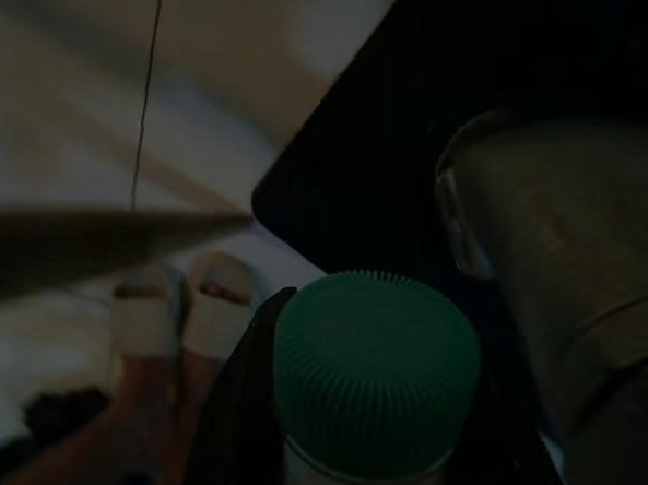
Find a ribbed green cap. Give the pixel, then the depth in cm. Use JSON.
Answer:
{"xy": [375, 369], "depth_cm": 6.0}

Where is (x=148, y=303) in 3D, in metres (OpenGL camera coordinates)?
(-0.234, -0.081, -0.591)

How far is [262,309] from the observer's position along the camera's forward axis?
82mm

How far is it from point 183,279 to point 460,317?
1.928 ft

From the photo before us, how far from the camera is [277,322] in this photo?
0.234 ft

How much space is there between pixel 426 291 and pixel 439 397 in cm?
1.9

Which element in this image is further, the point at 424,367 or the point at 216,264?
the point at 216,264

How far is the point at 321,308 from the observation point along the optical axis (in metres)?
0.070

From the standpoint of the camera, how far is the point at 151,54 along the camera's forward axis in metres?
0.536

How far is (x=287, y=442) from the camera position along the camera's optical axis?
0.065m

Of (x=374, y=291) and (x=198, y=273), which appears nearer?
(x=374, y=291)

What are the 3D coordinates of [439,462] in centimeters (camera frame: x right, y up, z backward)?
(1.7, -3.2, -6.4)

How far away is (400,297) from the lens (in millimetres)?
72

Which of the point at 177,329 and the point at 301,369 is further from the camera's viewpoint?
the point at 177,329

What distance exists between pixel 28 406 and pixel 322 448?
72.3 cm

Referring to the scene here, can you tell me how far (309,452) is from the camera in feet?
0.207

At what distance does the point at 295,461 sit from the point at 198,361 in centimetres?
58.0

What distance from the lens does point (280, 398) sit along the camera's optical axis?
0.065m
